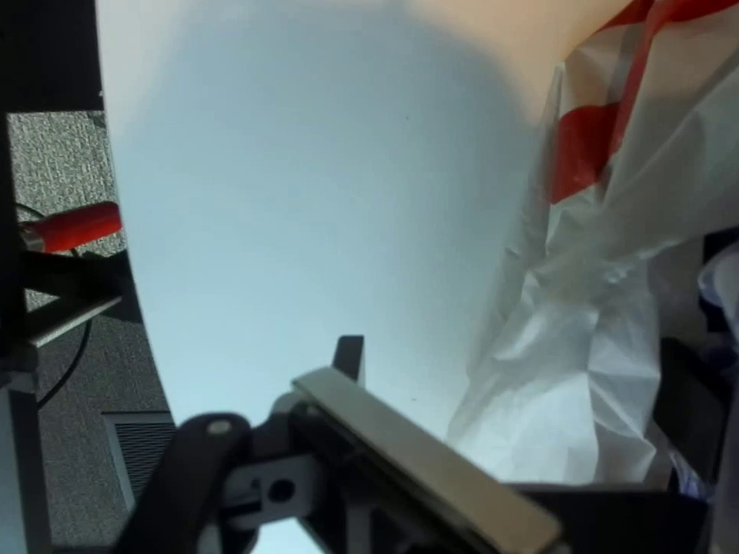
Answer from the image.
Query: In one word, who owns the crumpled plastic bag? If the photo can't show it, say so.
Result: Unknown
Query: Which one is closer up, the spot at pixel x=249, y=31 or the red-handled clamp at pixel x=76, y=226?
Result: The closer one is the spot at pixel x=249, y=31.
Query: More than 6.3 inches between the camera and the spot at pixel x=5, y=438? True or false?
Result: true
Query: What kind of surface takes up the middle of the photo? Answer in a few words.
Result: A plain white tabletop.
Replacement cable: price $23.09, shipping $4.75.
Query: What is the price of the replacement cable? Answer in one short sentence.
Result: The replacement cable costs $23.09.
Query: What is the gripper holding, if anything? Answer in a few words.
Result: Nothing that can be seen.
